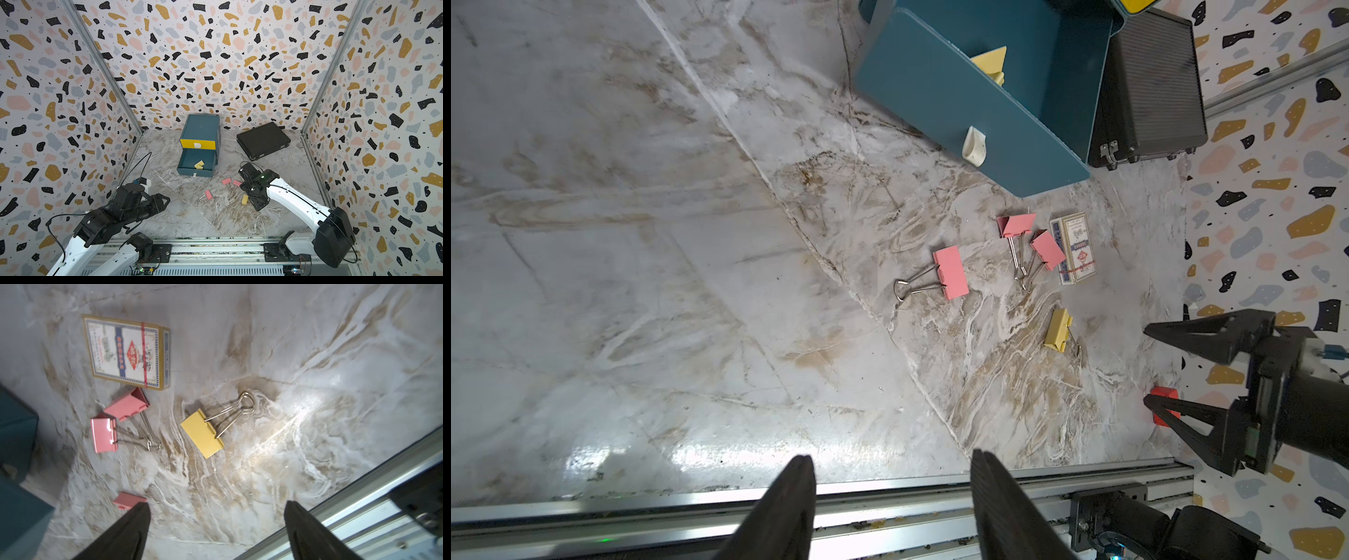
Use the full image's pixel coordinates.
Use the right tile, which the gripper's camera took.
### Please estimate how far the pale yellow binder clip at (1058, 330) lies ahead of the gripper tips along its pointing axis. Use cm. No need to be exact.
Approximately 28 centimeters.

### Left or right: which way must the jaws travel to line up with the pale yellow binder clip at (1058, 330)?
Pretty sure it's right.

